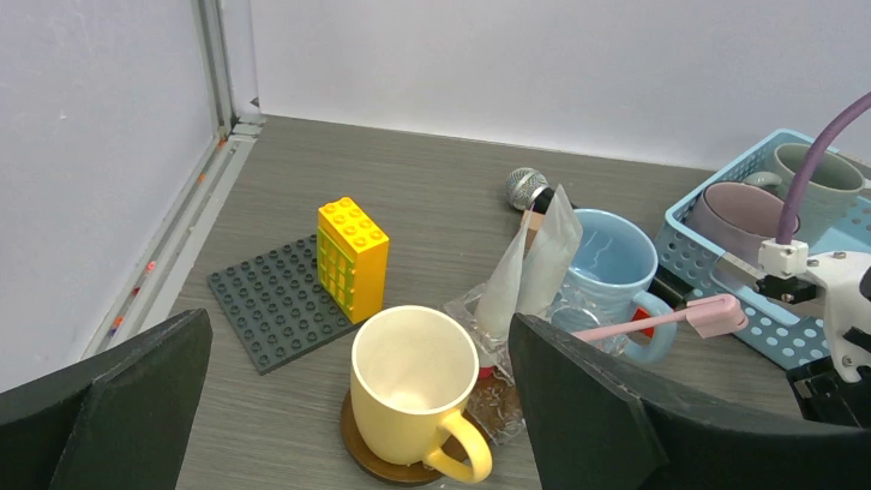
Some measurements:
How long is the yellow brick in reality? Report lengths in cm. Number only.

11

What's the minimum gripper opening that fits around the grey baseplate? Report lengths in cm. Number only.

9

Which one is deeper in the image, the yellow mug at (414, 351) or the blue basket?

blue basket

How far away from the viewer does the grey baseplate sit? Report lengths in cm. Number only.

49

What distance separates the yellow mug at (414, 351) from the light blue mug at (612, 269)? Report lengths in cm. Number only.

22

